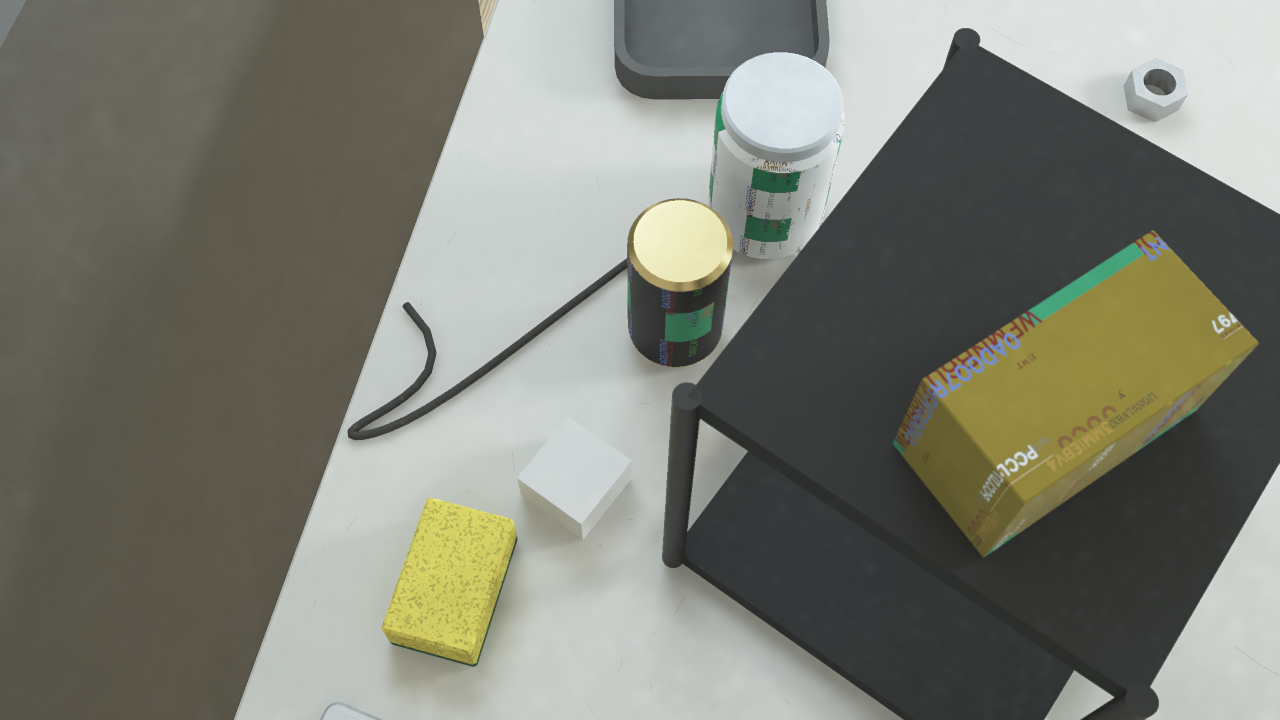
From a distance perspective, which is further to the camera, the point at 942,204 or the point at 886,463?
the point at 942,204

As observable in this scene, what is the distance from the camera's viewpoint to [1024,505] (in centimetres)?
57.8

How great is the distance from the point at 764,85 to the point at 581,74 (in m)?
0.217

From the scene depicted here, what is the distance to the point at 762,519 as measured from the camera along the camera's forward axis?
91.4 centimetres

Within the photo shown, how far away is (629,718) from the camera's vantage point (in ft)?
2.877

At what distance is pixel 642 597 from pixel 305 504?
83.6 cm

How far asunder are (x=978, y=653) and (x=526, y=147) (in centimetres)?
48.1

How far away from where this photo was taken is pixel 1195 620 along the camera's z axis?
2.966 ft

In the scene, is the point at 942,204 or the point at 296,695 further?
the point at 296,695

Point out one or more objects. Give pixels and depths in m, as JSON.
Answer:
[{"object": "nut", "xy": [1159, 79], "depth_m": 1.068}, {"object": "jar", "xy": [775, 152], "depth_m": 0.887}]

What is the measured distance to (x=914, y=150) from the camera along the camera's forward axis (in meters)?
0.736

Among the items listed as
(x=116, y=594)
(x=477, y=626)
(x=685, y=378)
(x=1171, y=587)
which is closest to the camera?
(x=1171, y=587)

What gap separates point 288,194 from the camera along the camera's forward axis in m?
1.374

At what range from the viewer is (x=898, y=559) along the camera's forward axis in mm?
903

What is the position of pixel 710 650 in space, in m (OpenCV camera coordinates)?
(0.045, 0.183, 0.895)

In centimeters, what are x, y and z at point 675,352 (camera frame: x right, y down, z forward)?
(2.4, -0.5, 95.0)

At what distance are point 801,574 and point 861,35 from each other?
439mm

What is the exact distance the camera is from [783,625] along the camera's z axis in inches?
34.84
